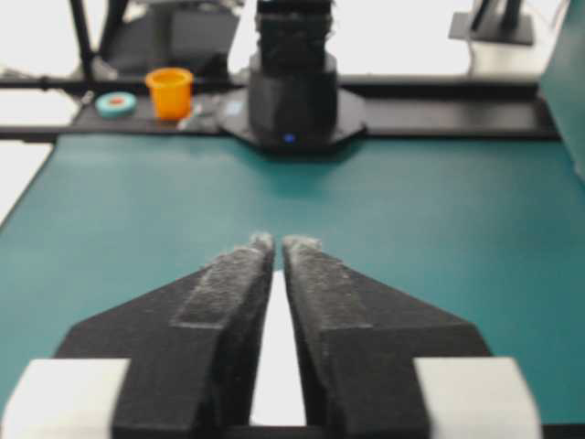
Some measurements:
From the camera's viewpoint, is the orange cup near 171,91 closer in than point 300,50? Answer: no
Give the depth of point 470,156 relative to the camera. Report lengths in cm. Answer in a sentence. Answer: Relative to the camera, point 470,156 sits at a depth of 78.5 centimetres.
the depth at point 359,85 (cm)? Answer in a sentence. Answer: From where the picture was taken, point 359,85 is about 96.0 centimetres away.
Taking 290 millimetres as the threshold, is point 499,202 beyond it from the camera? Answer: yes
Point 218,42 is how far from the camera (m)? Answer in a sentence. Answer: From where the picture was taken, point 218,42 is about 1.913 metres away.
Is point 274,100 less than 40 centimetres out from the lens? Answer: no
